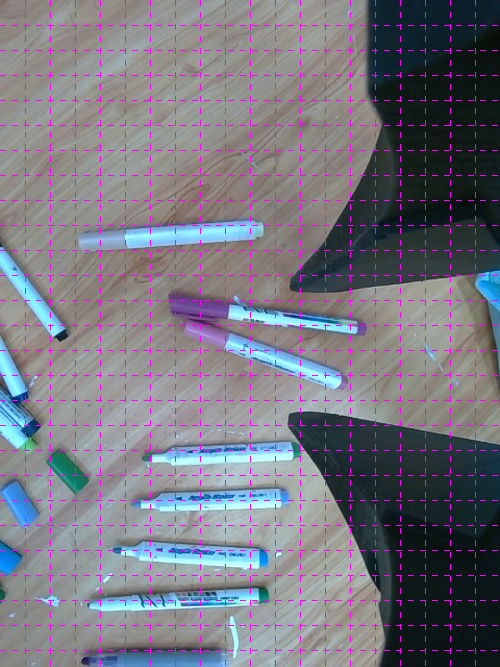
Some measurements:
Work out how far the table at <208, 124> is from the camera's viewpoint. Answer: 27.7 cm
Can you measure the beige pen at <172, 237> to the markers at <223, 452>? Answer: 15.2 cm
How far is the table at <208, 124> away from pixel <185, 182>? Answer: 4.3 cm
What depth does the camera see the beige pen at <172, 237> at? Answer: 26.9 cm
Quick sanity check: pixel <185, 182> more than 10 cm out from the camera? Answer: yes
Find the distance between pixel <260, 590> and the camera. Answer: 29.9 cm
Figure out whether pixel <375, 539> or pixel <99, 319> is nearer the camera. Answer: pixel <375, 539>
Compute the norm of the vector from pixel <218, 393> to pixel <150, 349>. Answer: 5.7 cm
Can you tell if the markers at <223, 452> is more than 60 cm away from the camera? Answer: no
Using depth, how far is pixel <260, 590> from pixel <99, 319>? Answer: 23.1 cm
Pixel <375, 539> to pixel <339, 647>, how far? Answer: 32.5 cm
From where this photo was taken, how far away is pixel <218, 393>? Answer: 29.1 cm
